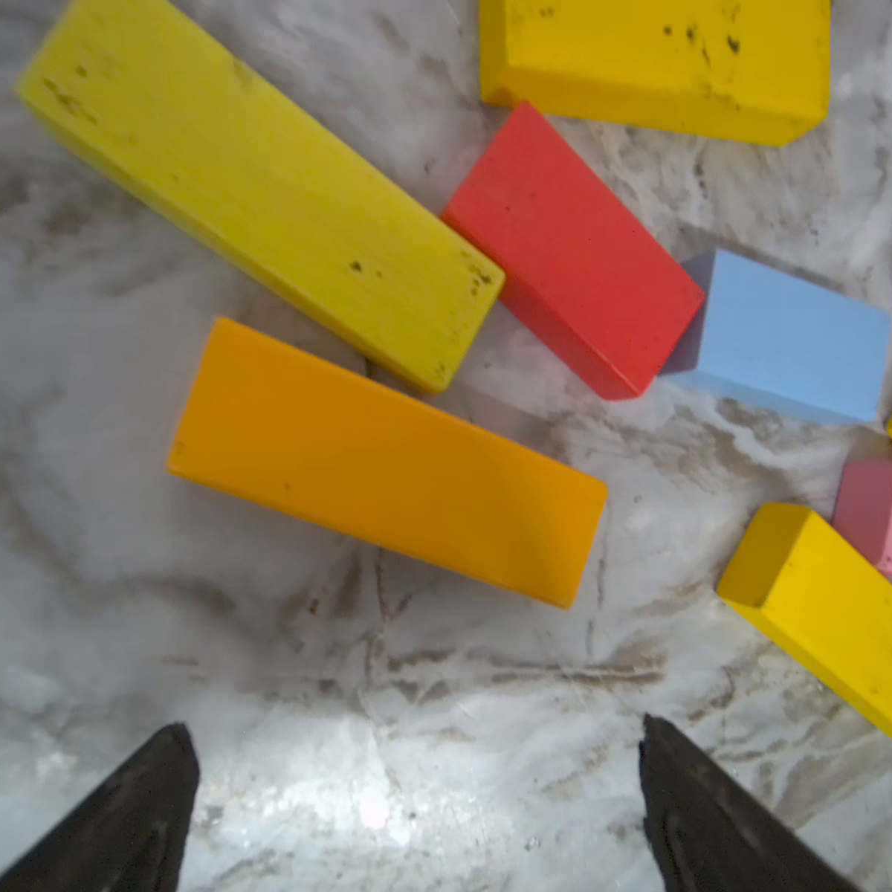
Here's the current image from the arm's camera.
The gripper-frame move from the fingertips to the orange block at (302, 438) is 2 cm left, 5 cm up and 3 cm forward.
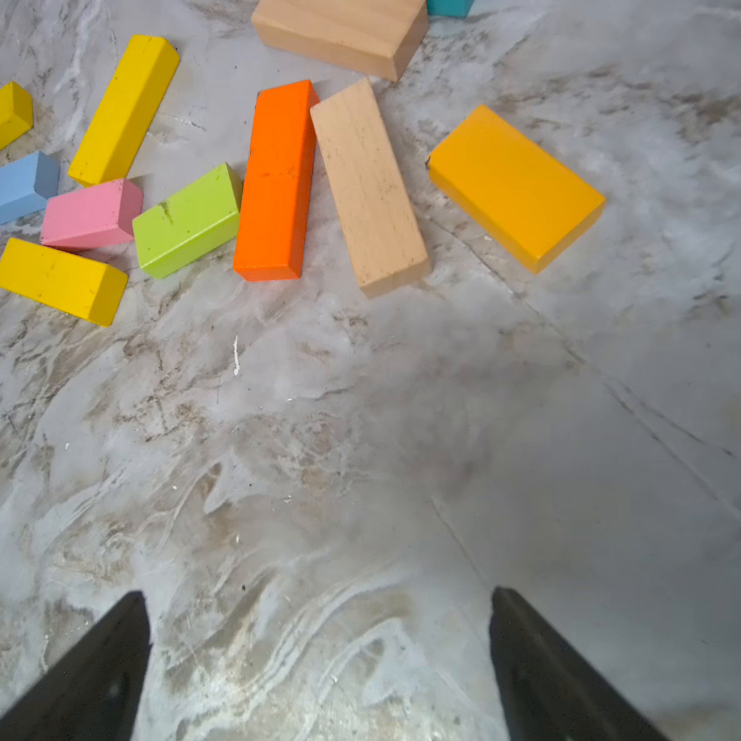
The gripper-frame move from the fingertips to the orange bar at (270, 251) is 2 cm left, 5 cm up and 13 cm forward.
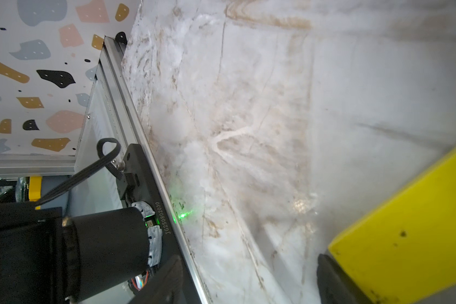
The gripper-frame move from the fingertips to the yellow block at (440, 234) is 7 cm right, 4 cm up and 2 cm back.
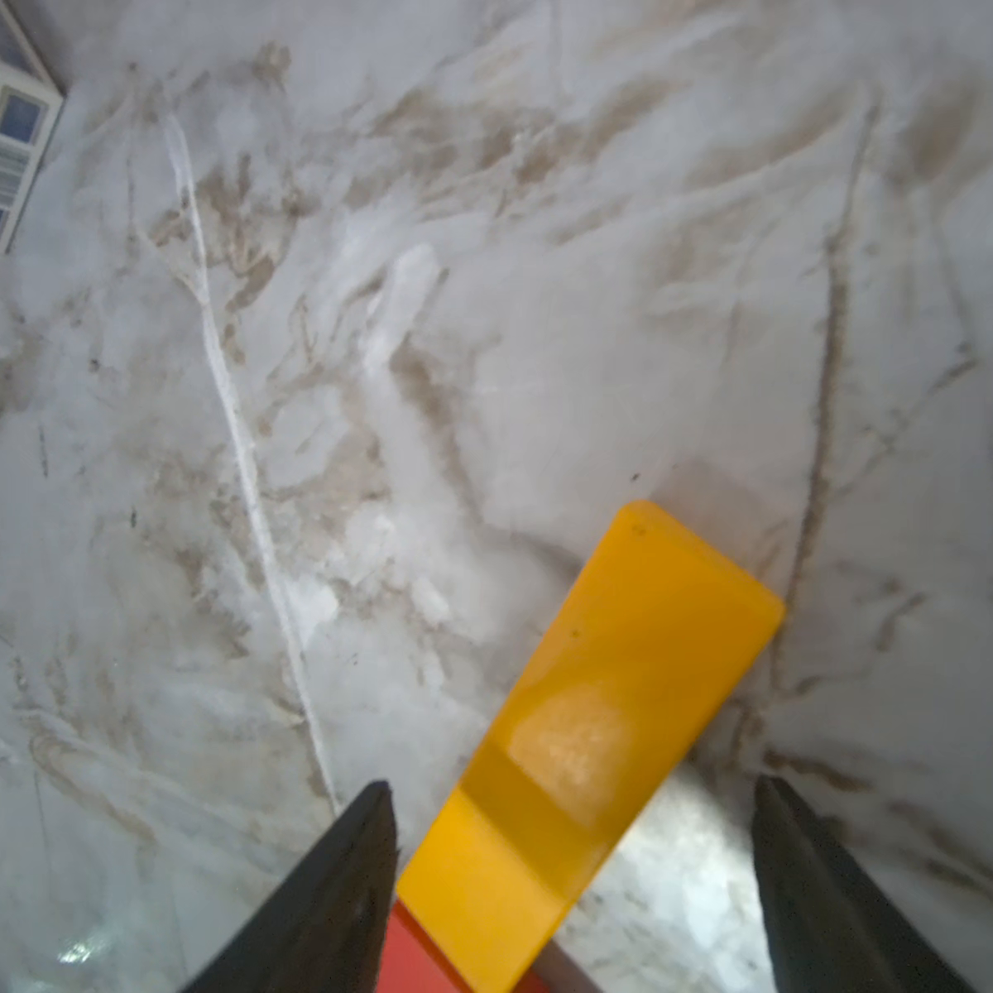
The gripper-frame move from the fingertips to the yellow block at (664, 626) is 1 cm right, 3 cm up and 0 cm forward.
